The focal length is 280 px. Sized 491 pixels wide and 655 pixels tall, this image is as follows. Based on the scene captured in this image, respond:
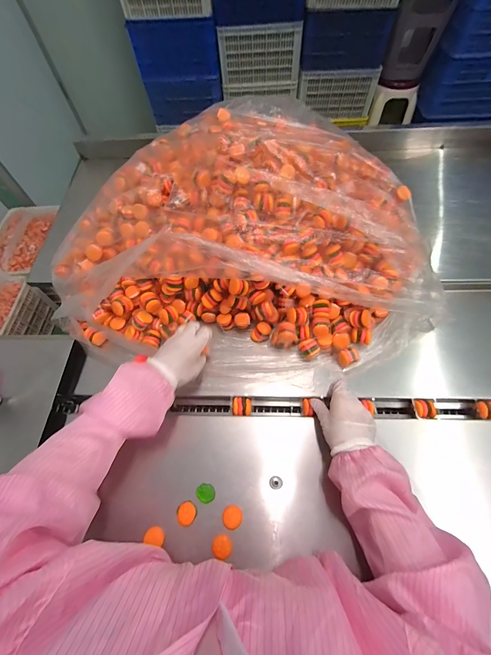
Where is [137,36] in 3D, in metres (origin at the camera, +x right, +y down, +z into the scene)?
(-0.580, -1.562, 1.511)

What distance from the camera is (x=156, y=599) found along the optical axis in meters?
0.231

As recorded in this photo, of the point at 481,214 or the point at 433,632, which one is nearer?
the point at 433,632

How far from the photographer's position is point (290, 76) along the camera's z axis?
1659mm

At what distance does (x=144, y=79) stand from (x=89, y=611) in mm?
2317

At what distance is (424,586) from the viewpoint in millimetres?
288

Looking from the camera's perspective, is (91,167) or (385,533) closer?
(385,533)

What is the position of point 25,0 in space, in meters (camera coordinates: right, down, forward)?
(-1.261, -1.873, 1.608)

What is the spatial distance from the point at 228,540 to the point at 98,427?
238mm

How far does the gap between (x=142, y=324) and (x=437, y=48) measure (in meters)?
2.260

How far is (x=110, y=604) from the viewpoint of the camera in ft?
0.719

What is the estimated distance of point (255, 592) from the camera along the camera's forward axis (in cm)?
24.5

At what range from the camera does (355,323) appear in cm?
50.6

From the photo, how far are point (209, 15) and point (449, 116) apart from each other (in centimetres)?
152.7

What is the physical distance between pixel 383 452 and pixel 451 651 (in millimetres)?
174

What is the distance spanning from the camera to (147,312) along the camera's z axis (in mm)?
530

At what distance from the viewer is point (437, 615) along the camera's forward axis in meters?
0.277

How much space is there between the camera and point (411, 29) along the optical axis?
5.116 ft

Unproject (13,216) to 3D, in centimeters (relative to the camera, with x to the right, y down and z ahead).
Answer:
(-125.2, -59.9, 151.4)

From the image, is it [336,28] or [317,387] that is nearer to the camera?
[317,387]

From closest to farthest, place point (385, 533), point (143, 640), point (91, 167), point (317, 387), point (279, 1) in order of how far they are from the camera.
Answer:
point (143, 640), point (385, 533), point (317, 387), point (91, 167), point (279, 1)

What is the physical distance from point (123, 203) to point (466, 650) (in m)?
0.723

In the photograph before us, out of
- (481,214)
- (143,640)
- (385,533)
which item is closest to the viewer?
(143,640)
